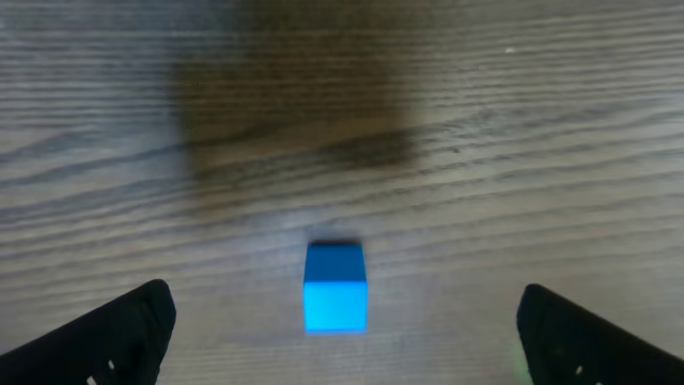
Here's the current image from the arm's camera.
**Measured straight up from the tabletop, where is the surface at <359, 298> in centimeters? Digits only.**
2.6

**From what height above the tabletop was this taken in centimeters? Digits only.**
13.5

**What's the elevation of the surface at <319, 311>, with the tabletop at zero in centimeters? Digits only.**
2.6

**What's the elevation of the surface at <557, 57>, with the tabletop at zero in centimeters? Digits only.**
0.0

